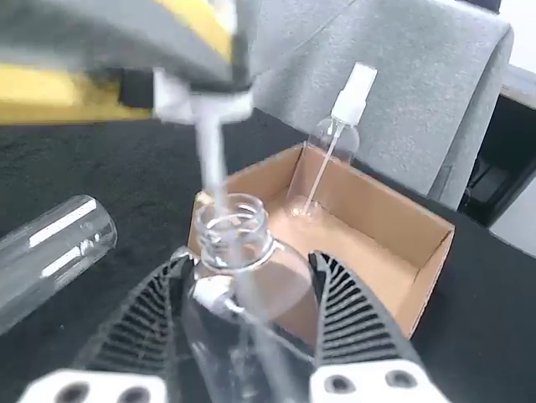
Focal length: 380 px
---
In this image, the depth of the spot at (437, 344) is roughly 0.276 metres.
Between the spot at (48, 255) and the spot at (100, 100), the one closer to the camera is the spot at (100, 100).
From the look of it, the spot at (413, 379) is 0.078 metres from the camera.
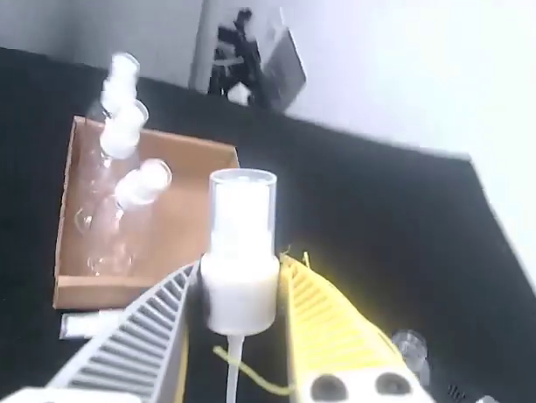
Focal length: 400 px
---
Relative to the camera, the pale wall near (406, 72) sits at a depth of 0.959 metres.
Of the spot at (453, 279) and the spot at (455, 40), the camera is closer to the spot at (453, 279).
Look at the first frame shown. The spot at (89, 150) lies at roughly 0.344 metres from the camera.
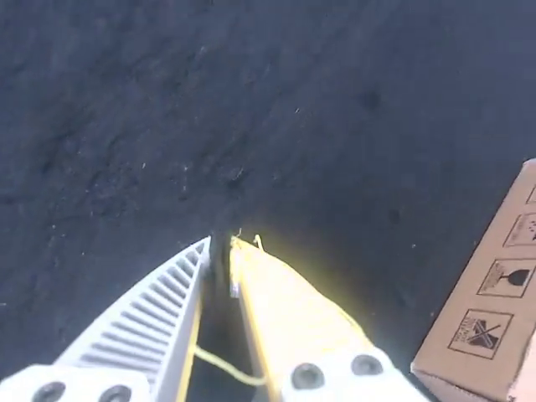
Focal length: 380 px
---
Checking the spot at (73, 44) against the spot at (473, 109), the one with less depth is the spot at (73, 44).
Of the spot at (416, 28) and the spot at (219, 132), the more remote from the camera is the spot at (416, 28).
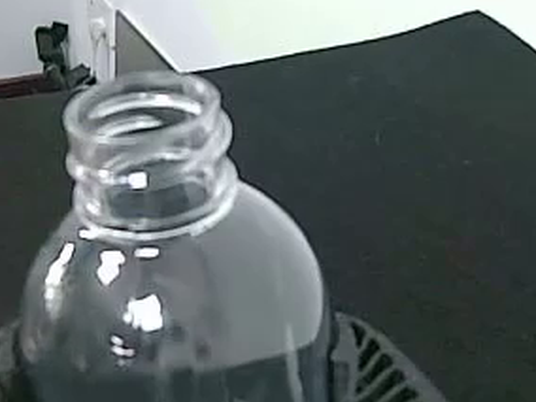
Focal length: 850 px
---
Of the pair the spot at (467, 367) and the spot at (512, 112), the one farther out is the spot at (512, 112).
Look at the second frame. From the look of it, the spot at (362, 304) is 0.451 metres from the camera.
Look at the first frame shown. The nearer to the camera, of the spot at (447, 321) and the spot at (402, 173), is the spot at (447, 321).
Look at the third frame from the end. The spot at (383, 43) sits 1.023 metres from the camera.
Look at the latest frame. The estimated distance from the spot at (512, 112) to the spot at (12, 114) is 0.272 metres.
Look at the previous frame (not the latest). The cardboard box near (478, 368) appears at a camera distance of 0.154 metres.
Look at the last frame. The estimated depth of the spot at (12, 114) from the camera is 0.454 metres.
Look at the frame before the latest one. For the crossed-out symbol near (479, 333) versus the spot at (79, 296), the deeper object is the crossed-out symbol near (479, 333).
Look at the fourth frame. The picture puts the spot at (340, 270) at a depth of 0.367 metres.
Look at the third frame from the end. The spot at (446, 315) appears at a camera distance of 0.506 metres.
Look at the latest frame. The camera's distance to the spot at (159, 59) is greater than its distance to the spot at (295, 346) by 1.029 metres.
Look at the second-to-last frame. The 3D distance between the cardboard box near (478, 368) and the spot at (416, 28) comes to 0.180 metres.
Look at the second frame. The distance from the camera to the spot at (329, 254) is 0.470 metres.
